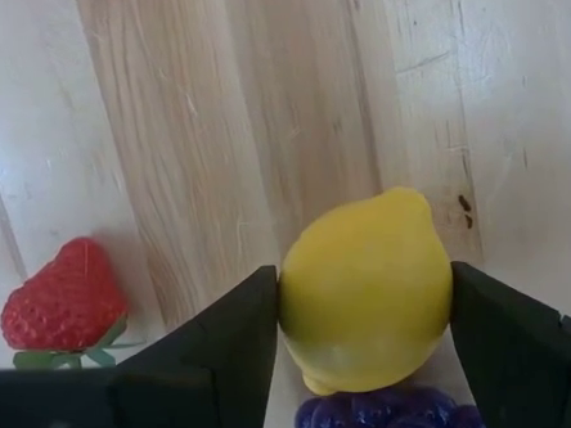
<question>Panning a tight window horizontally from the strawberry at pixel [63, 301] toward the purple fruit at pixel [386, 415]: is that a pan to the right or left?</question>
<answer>right</answer>
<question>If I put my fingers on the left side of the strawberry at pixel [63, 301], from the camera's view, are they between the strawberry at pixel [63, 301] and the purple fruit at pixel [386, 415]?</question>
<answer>no</answer>
